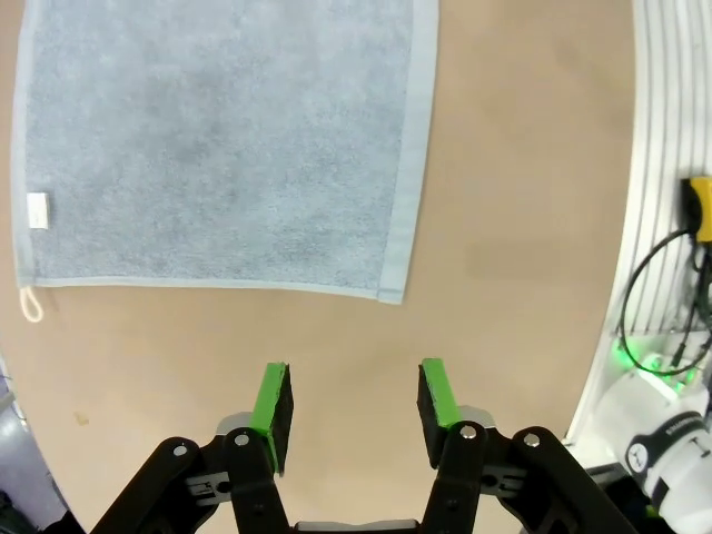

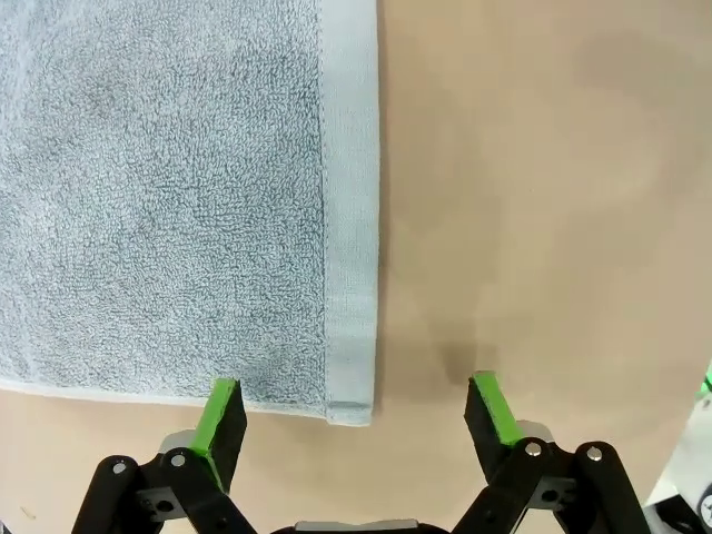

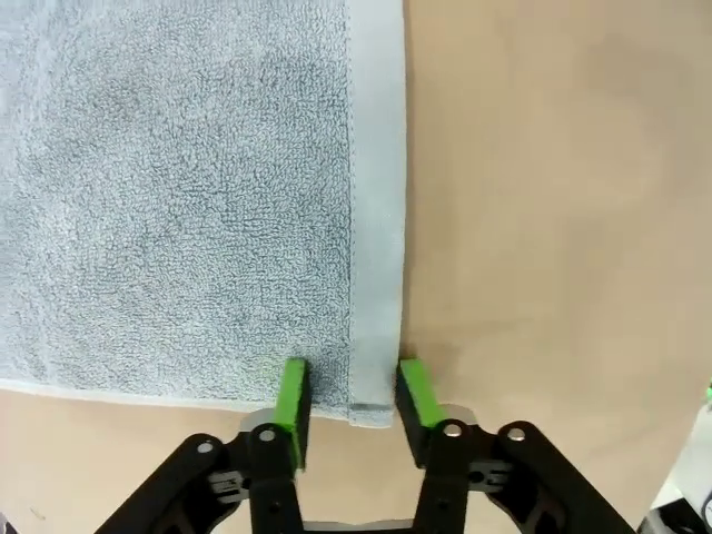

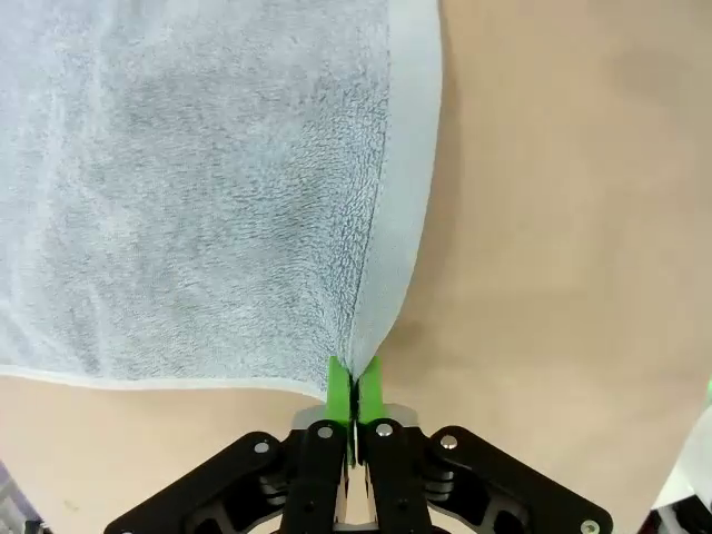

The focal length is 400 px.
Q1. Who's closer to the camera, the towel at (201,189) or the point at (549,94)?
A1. The point at (549,94) sits closer.

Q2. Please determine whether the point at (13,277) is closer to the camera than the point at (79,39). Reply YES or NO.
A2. NO

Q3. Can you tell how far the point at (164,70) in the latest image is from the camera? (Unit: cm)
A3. The point at (164,70) in the latest image sits about 13.9cm away.

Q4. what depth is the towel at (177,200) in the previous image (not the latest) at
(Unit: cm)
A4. The towel at (177,200) in the previous image (not the latest) sits about 13.3cm away.

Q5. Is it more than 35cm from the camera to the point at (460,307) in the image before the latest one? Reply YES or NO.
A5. NO

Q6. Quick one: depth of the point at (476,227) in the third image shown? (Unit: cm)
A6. That's 13.2cm.

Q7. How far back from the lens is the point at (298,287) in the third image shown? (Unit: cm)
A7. It's about 14.2cm away.

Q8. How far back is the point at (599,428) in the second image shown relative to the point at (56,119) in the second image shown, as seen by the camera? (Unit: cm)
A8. It's 4.1cm deeper.

